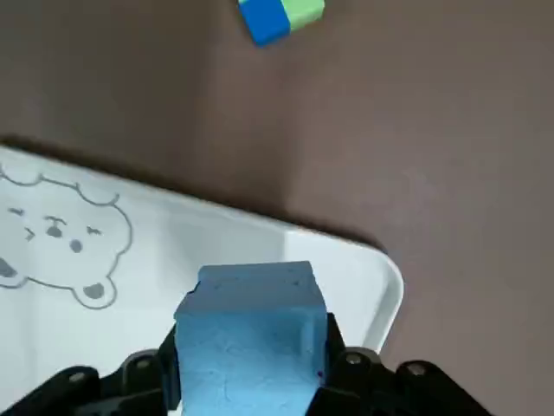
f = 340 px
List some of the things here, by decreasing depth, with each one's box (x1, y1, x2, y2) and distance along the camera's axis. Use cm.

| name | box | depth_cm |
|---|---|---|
| white tray | [0, 146, 403, 409] | 22.6 |
| blue and green block | [239, 0, 325, 46] | 16.9 |

